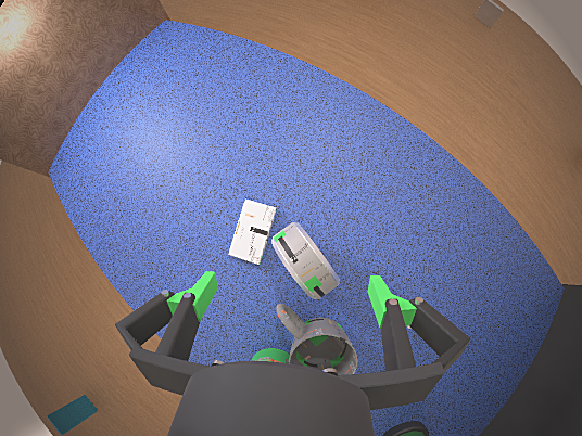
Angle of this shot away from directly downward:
9 degrees
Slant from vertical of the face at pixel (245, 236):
90 degrees
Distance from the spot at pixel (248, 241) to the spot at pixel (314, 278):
0.114 m
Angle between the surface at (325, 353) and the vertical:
90 degrees
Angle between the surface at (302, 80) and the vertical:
90 degrees
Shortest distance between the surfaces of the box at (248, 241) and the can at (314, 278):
0.020 m
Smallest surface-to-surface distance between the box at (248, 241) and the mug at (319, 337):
0.057 m
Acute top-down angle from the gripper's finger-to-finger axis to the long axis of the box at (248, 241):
74 degrees
